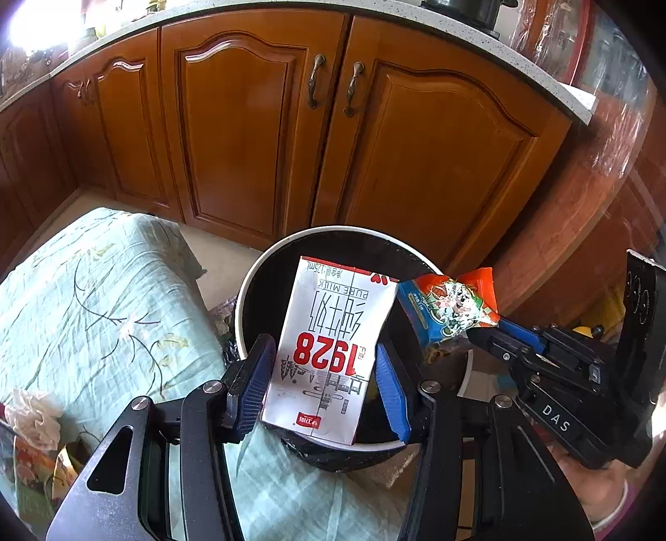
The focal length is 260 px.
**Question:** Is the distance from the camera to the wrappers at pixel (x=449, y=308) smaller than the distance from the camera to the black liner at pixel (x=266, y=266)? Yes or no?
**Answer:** Yes.

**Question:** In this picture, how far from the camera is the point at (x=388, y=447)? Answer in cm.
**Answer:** 13 centimetres.

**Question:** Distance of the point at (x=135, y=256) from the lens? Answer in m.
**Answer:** 0.22 metres.

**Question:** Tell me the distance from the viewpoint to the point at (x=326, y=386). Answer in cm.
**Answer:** 11 centimetres.

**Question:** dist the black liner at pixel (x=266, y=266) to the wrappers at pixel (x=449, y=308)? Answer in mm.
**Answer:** 147 millimetres.

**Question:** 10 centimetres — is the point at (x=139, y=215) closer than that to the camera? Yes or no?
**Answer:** No.

